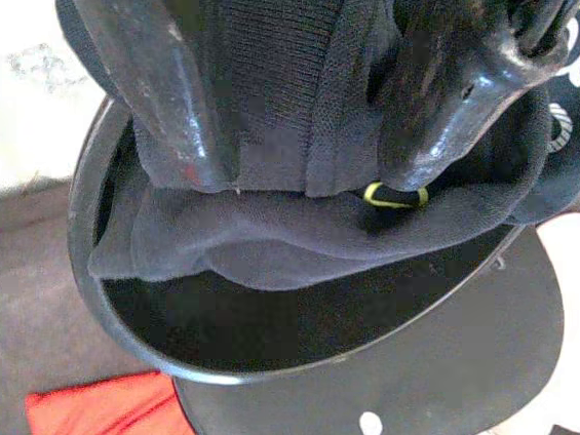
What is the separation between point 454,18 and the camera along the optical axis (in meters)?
0.06

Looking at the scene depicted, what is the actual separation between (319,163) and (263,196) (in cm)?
2.4

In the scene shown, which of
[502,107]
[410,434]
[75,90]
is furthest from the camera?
[75,90]

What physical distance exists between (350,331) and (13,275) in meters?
0.43

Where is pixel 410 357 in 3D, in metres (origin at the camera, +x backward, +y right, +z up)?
(-0.337, 0.100, -0.117)

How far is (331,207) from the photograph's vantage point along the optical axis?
0.448ft

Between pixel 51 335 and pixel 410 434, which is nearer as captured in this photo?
pixel 410 434

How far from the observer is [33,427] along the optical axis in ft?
1.75

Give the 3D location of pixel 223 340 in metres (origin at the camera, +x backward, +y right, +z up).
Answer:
(-0.232, -0.038, -0.069)

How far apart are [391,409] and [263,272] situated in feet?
0.72

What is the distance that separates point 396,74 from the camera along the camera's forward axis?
3.50 inches

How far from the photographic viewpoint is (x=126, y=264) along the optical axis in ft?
0.49

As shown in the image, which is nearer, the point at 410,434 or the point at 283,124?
the point at 283,124

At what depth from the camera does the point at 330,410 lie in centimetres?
31.6

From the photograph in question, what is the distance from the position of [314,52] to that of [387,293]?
21.7 cm

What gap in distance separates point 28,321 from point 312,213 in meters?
0.51

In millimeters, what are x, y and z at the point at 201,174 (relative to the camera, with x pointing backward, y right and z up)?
(-86, -18, 9)

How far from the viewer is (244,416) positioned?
0.998ft

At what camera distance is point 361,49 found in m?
0.10

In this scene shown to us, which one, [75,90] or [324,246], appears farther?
[75,90]

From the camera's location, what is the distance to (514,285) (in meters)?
0.37

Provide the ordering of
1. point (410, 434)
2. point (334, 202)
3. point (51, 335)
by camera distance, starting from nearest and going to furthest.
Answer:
point (334, 202)
point (410, 434)
point (51, 335)

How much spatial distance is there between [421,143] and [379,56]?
3.1cm
